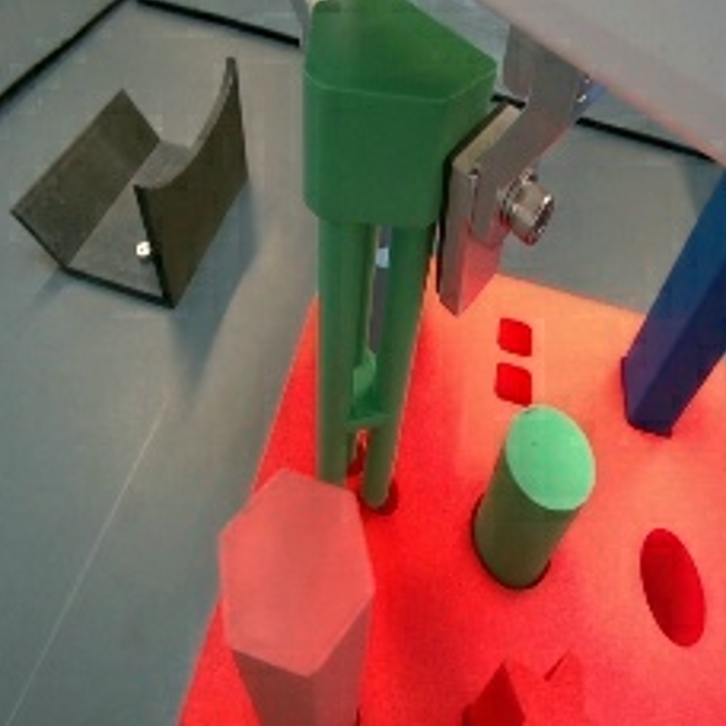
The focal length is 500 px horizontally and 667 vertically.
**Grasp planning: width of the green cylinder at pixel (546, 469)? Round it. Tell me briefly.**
The green cylinder at pixel (546, 469): about 0.03 m.

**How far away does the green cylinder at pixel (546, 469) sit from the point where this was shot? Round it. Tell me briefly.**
Approximately 0.17 m.

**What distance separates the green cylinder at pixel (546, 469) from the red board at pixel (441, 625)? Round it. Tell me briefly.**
Approximately 0.06 m.

